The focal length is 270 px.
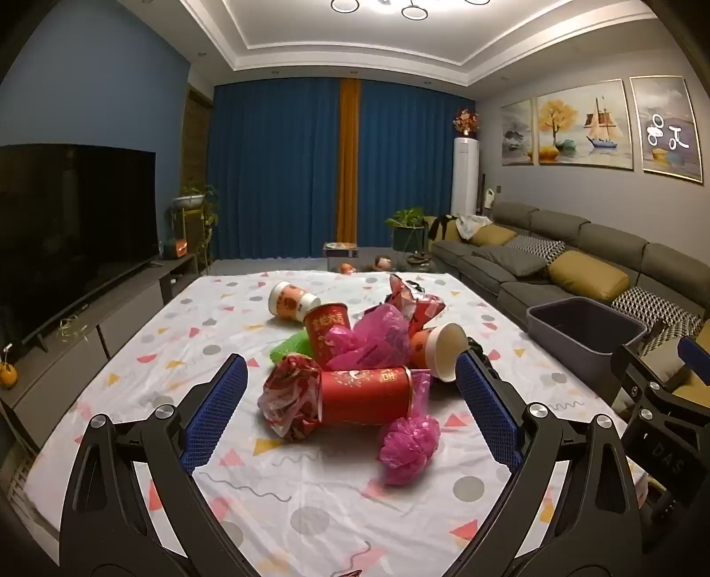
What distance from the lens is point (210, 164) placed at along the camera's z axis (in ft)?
9.523

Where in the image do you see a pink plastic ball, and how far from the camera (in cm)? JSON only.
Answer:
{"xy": [408, 448], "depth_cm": 20.2}

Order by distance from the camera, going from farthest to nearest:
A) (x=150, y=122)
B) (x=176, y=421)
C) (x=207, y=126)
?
(x=207, y=126) > (x=150, y=122) > (x=176, y=421)

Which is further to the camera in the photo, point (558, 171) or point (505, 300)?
point (558, 171)

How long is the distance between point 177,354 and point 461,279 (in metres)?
2.183

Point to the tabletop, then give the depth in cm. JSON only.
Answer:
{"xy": [133, 355], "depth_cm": 34.0}

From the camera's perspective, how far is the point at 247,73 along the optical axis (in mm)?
2364

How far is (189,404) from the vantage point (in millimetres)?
71

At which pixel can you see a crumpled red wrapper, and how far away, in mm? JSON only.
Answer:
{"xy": [291, 400], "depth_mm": 261}

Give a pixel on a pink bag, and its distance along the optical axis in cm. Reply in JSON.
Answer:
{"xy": [377, 337], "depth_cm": 28.5}

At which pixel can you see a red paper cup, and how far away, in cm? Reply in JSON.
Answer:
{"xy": [365, 395], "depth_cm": 24.3}

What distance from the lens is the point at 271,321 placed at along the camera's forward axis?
19.84 inches

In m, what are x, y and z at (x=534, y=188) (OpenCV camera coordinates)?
(1.924, -0.999, 2.264)

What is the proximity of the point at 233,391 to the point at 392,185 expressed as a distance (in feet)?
11.453

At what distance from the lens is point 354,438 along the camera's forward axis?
0.257 m

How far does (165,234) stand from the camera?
6.473 ft

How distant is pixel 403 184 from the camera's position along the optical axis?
3301mm

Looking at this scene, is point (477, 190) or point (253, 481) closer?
point (253, 481)

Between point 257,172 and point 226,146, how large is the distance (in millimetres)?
583

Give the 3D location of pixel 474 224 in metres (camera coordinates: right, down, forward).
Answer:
(1.300, -0.619, 2.638)

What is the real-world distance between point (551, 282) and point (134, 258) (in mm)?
2991

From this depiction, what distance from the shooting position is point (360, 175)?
3.210m
